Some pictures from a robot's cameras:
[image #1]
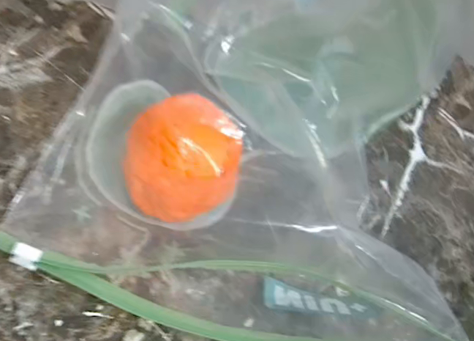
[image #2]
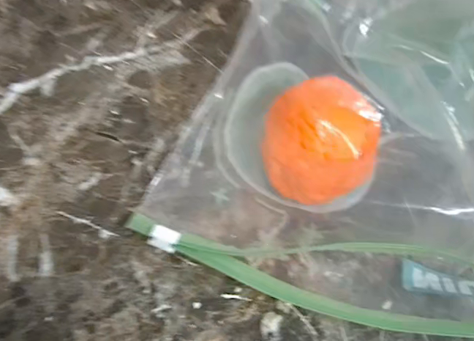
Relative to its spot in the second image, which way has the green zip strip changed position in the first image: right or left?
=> Left.
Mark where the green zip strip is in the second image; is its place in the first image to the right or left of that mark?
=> Left.
